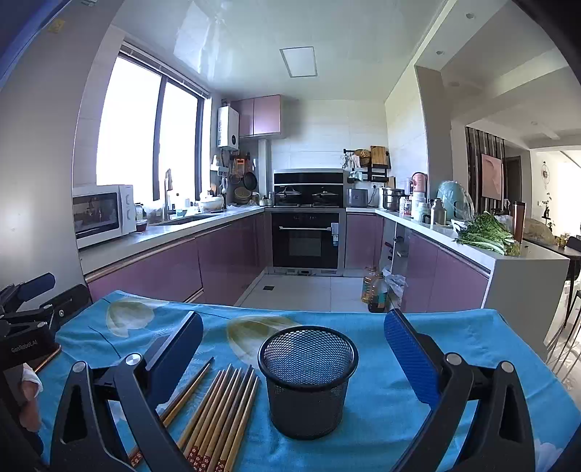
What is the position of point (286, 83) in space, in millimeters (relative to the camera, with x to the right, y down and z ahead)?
(-73, -1949, 2061)

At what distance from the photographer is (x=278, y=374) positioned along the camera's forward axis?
0.625 ft

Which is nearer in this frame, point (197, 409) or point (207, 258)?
point (197, 409)

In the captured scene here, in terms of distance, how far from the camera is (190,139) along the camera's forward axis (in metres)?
2.072

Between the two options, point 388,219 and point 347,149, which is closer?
point 388,219

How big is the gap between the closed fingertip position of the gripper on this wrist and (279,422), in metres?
0.144

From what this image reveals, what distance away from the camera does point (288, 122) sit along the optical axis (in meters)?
2.707

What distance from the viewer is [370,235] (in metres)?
2.386

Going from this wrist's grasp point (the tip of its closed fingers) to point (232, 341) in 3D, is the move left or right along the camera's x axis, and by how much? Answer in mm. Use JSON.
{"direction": "left", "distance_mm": 99}

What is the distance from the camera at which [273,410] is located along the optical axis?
0.594 feet

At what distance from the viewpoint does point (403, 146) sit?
6.666 feet

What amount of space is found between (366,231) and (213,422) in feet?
7.924

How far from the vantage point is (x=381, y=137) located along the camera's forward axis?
2.570 m

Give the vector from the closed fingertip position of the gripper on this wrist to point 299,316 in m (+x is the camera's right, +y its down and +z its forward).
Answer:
(0.011, 0.082, 0.264)

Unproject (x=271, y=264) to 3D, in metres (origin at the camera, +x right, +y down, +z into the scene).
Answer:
(-0.257, 0.166, 2.660)

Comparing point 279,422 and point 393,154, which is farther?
point 393,154

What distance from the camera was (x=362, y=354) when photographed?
29.6 cm

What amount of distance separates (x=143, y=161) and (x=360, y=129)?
259.4 centimetres

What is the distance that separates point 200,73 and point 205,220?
167.5cm

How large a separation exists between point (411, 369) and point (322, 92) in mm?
3044

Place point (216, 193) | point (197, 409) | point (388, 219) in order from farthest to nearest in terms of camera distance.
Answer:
point (216, 193) > point (388, 219) > point (197, 409)

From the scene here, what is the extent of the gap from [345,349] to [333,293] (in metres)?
2.030

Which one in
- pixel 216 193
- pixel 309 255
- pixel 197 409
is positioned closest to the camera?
pixel 197 409

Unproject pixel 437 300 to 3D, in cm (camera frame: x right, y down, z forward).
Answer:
(66.7, 22.6, 85.1)

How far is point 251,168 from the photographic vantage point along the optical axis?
2888 millimetres

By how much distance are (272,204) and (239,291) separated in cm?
128.7

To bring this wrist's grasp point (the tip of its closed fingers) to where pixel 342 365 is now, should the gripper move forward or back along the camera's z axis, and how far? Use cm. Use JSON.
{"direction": "forward", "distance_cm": 5.4}
